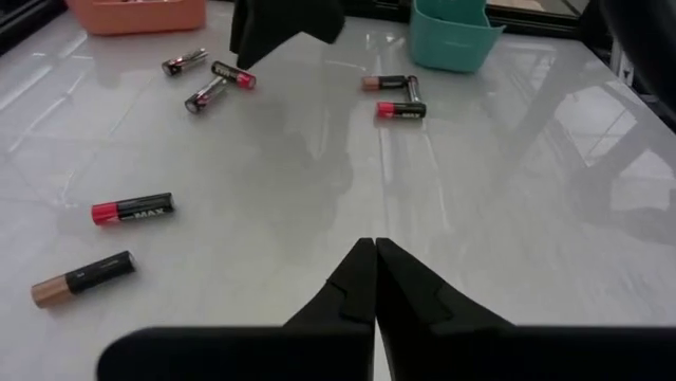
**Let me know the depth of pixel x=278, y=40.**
Approximately 30.3 cm.

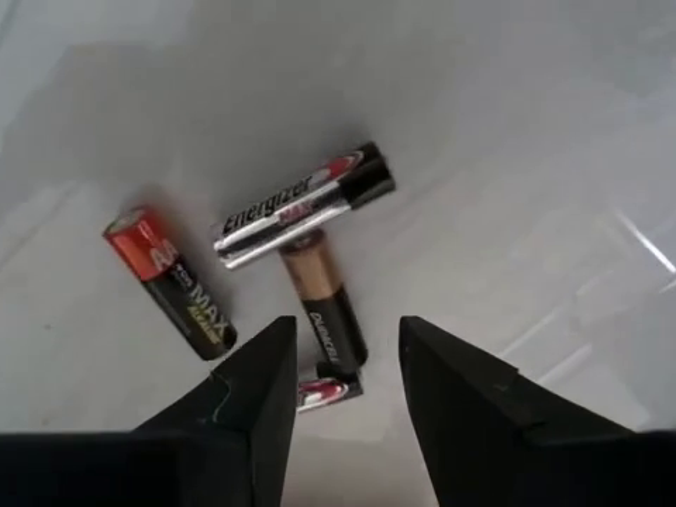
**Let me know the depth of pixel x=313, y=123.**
Approximately 11.7 cm.

